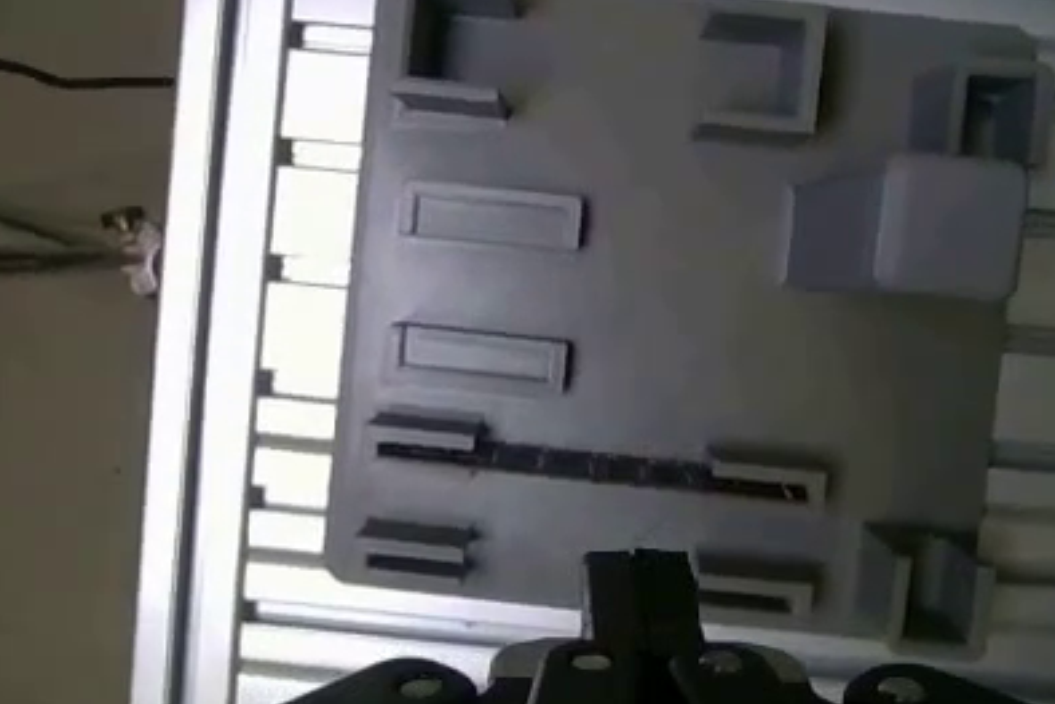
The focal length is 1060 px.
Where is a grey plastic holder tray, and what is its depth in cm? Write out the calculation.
Position in the image: (593, 365)
Edge pixels: (354, 268), (1001, 344)
Size in the image = sqrt((1001 - 354)^2 + (344 - 268)^2) = 651 px
True size ≈ 21.5 cm
Distance from the camera = focal length * true size / size in the image = 1060 * 21.5 / 651 = 35.0 cm
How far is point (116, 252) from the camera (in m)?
0.798
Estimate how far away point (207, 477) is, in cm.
36.7
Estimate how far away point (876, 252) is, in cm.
21.5
